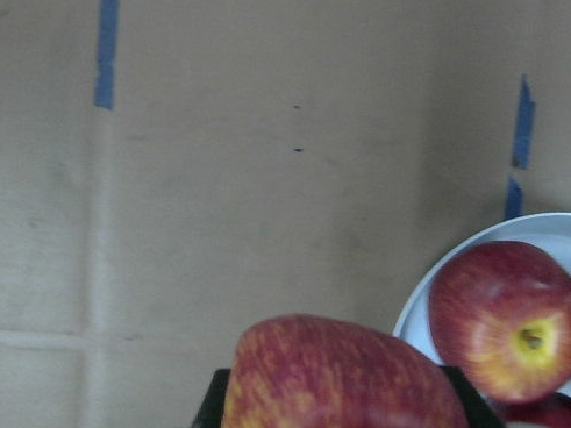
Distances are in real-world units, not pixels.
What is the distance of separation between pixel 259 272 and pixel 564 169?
0.184 meters

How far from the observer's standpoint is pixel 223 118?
0.969ft

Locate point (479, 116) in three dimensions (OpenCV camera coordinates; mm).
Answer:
(109, -54, 299)

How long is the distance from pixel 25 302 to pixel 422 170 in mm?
235

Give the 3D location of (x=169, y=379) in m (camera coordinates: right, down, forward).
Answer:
(-0.067, 0.095, 0.314)

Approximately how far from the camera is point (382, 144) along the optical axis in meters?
0.300

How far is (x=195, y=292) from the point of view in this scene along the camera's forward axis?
30.8 centimetres

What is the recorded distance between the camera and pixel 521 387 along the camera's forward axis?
0.808 feet

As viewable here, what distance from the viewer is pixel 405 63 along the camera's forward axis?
0.966 ft

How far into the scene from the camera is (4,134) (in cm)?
29.3

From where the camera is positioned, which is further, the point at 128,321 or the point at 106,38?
the point at 128,321

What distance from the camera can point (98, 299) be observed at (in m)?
0.307

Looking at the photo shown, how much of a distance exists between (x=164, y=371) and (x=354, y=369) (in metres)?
0.218

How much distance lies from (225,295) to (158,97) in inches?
4.58

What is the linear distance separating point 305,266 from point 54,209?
5.61 inches

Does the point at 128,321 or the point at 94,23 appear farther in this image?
the point at 128,321

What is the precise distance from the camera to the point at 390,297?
1.022 ft

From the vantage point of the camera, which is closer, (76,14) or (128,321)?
(76,14)

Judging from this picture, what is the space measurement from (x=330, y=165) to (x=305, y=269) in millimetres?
61

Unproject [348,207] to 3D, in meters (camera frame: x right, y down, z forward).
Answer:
(0.035, -0.004, 0.304)

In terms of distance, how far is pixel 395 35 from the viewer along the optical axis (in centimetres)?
29.2
